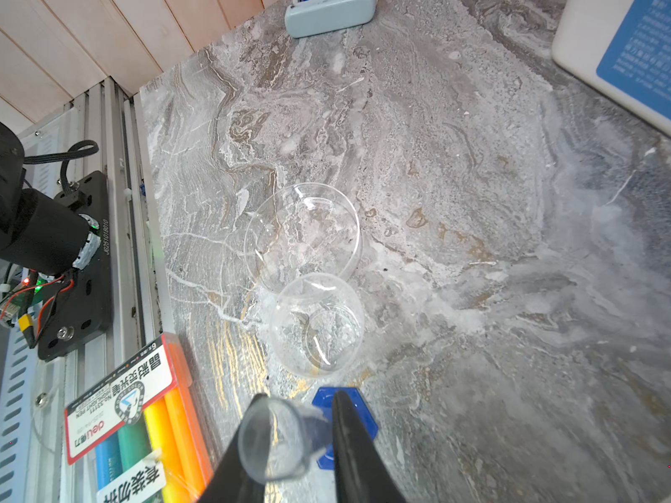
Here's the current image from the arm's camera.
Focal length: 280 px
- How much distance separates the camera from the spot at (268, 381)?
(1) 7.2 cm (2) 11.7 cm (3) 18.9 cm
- 3
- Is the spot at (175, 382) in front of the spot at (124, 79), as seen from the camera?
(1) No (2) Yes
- 2
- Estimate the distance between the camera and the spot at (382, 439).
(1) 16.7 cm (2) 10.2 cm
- 1
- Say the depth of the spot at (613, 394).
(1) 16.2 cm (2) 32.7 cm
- 1
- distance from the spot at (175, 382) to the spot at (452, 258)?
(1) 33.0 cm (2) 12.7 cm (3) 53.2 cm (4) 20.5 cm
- 4
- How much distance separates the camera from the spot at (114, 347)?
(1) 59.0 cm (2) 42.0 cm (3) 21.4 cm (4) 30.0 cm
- 3
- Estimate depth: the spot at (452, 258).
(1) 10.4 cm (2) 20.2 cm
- 2
